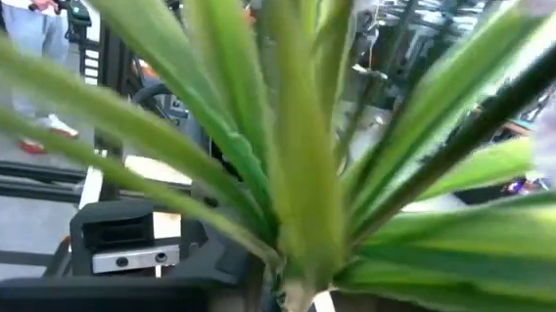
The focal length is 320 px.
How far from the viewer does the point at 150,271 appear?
0.556 ft

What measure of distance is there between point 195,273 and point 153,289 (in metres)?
0.03

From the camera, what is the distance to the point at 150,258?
0.17 m

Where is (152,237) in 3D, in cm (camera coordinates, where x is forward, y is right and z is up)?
(17.1, -6.9, -4.4)

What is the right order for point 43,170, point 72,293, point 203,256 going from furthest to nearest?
point 43,170 → point 203,256 → point 72,293

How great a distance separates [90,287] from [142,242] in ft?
0.49

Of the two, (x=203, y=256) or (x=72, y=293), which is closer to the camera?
(x=72, y=293)

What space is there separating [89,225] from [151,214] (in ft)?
0.10

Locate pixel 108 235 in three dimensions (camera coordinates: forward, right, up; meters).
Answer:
(0.163, -0.089, -0.042)

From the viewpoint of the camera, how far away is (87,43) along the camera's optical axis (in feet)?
4.91

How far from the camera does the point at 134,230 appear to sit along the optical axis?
0.546ft

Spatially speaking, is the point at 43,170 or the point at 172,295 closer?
the point at 172,295

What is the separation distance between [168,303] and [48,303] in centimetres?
1.3

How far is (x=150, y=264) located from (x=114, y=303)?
0.500 feet

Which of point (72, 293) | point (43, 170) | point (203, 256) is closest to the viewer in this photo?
point (72, 293)

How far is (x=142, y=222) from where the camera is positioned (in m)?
0.17

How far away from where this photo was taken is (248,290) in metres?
0.07

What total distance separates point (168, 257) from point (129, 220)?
0.097 ft

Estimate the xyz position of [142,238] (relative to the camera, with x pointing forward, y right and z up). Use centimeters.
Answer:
(16.9, -7.4, -4.5)

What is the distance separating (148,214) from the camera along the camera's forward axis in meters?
0.17

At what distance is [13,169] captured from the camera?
52.5 cm

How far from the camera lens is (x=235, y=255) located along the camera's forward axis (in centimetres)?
6.5
